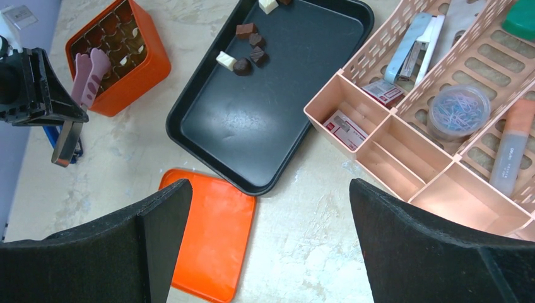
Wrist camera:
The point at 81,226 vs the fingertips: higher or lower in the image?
lower
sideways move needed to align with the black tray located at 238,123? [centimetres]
left by 5.7 centimetres
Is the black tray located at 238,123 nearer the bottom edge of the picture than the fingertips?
no
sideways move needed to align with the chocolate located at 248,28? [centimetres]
left by 4.1 centimetres
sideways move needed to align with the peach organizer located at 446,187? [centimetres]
right by 21.7 centimetres
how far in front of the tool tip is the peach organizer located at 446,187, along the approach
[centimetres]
approximately 9.8 centimetres
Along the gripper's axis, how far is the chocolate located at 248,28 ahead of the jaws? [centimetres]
approximately 39.4 centimetres
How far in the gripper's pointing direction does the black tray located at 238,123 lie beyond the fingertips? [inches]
approximately 10.1 inches
